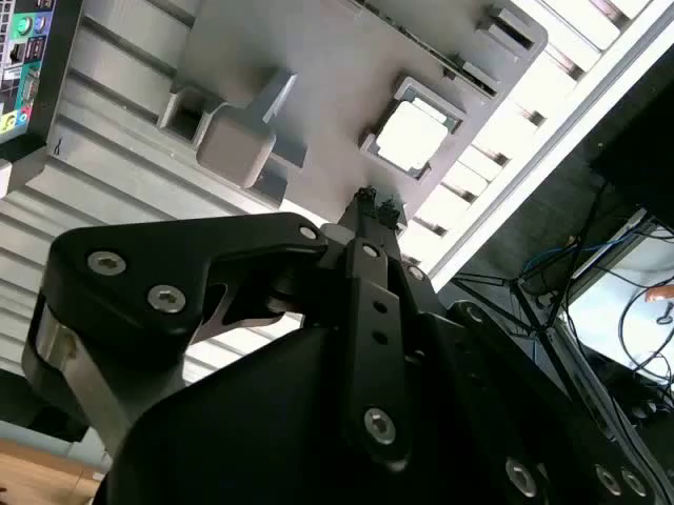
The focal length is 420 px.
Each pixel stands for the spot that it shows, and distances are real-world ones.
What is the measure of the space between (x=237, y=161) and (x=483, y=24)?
0.201m

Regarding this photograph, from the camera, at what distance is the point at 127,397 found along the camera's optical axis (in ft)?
0.214

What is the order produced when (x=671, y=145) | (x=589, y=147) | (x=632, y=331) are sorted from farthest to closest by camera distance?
(x=632, y=331) > (x=589, y=147) > (x=671, y=145)

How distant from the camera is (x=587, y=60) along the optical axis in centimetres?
30.1

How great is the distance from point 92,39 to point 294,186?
181 millimetres

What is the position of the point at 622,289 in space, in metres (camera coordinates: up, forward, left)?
(-0.123, 1.292, -0.899)

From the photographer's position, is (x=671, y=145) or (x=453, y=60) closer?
(x=453, y=60)

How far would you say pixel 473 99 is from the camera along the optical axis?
308mm

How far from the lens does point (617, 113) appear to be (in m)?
1.134

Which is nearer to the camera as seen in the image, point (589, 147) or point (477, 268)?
point (589, 147)

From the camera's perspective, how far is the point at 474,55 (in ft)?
0.961

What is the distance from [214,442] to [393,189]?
1.018 ft

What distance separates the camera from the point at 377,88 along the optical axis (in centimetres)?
30.7

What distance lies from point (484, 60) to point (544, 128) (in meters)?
0.079

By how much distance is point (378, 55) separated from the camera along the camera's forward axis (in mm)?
295

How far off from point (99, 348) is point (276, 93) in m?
0.208

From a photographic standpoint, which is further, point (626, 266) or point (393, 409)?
point (626, 266)

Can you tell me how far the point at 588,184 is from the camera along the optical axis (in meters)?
1.255

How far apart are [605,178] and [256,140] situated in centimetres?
129.7

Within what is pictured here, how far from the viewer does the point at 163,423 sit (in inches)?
2.20

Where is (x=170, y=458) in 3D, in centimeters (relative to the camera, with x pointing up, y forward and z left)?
(-2.6, 5.2, 2.1)

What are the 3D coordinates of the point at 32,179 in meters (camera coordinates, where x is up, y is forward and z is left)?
(0.062, 0.358, 0.263)

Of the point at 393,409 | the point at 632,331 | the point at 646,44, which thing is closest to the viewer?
the point at 393,409
